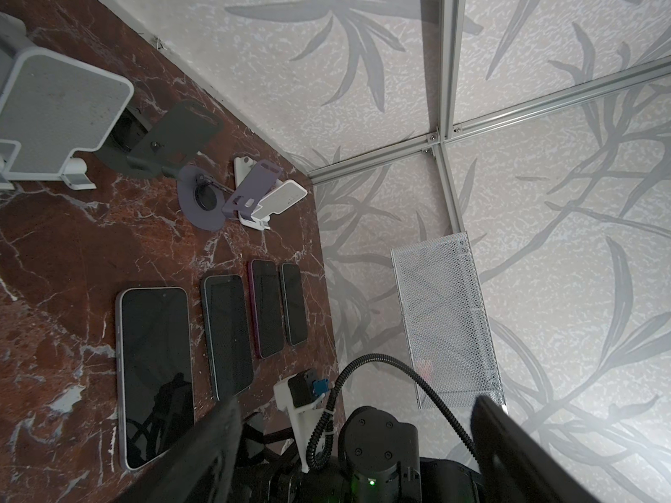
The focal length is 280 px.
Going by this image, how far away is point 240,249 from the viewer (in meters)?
0.460

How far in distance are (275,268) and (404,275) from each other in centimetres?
32.3

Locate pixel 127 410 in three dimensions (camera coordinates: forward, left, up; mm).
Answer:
(260, 180, -130)

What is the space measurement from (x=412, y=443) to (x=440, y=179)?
63.1 centimetres

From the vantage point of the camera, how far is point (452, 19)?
0.396 metres

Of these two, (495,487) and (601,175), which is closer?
(495,487)

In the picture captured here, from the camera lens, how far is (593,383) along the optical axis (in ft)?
1.926

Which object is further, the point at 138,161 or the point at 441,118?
the point at 441,118

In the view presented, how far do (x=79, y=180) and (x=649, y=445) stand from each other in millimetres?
1013

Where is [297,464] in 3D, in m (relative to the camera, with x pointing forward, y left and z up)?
(0.308, 0.039, -0.214)

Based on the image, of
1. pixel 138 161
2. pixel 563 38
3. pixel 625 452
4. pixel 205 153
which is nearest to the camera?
pixel 138 161

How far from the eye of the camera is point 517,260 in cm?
66.3

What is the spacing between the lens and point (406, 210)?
2.536ft

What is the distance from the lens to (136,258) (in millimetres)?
301

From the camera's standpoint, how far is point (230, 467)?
0.297 ft

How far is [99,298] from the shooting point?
263 millimetres

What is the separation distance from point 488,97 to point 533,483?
762 mm
